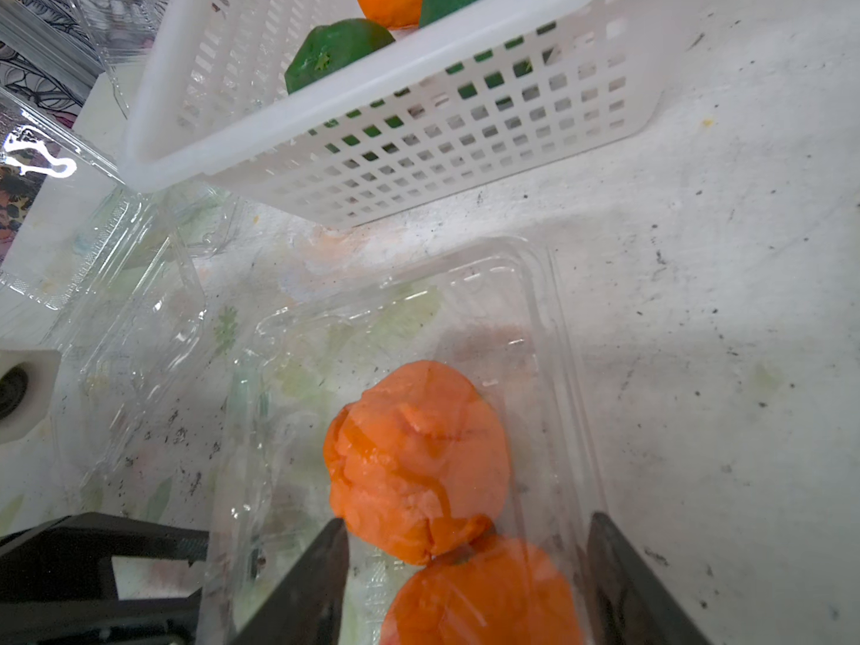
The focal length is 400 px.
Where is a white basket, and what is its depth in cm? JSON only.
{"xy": [531, 78], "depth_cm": 14.4}
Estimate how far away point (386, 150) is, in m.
0.175
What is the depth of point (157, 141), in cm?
18.0
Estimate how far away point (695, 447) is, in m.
0.144
